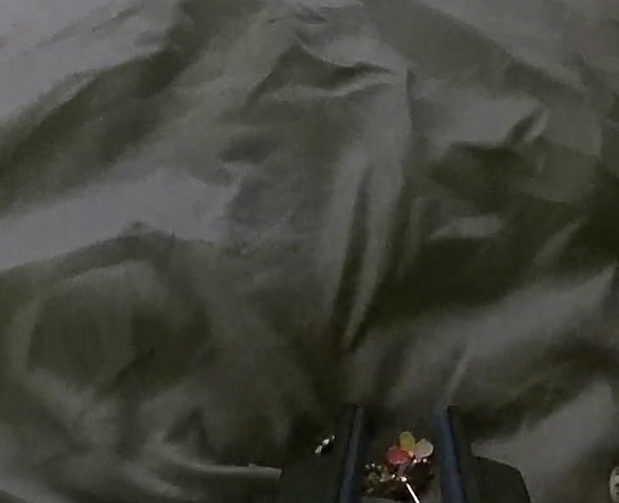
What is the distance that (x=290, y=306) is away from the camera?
11.6cm

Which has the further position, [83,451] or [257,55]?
[257,55]

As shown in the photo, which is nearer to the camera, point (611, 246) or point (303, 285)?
point (303, 285)

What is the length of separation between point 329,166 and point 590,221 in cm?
8.2

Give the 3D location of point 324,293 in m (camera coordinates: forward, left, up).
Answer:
(0.118, -0.004, -0.010)

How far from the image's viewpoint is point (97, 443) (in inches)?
3.82

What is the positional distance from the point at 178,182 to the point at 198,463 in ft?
0.223

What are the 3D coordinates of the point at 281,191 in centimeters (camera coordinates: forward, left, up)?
(12.8, 0.7, 1.5)

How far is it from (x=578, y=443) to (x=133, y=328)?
0.353 ft

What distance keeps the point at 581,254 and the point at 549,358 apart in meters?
0.039

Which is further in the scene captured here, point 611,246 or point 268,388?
point 611,246

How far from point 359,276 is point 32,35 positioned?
15.1cm

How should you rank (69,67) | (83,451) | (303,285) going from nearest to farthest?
(83,451) → (303,285) → (69,67)

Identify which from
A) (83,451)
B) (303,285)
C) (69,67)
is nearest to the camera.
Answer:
(83,451)

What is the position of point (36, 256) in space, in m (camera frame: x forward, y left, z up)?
(0.110, 0.065, 0.000)

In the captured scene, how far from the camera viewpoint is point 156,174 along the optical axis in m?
0.130

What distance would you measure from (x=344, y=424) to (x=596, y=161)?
0.112m

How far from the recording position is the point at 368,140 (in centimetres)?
13.7

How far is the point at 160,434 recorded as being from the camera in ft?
0.328

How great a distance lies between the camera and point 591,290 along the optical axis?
133mm

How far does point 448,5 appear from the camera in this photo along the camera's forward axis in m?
0.179

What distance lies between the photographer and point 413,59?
0.166 m

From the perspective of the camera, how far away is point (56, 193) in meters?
0.126
